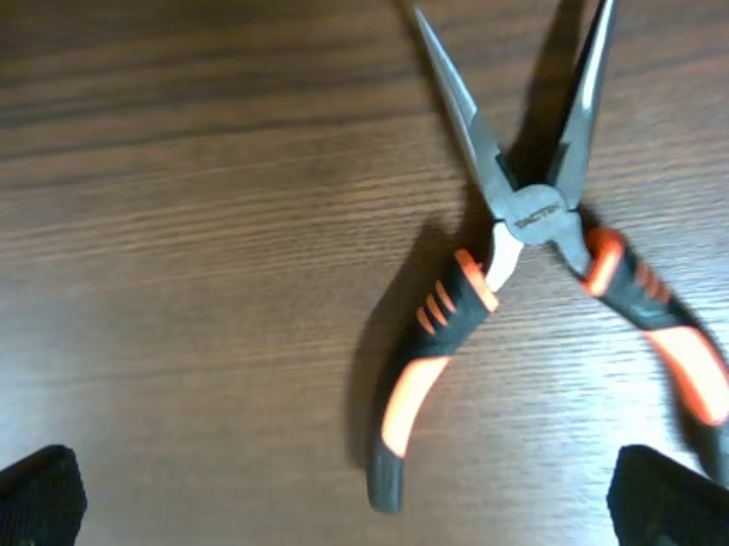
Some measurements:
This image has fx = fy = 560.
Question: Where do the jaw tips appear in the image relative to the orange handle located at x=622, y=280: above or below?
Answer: In the image, the jaw tips are below the orange handle located at x=622, y=280.

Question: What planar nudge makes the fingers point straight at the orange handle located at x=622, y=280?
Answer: 7.5 centimeters right and 0.8 centimeters up should do it.

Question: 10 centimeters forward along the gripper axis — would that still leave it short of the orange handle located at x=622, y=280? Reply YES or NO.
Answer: NO

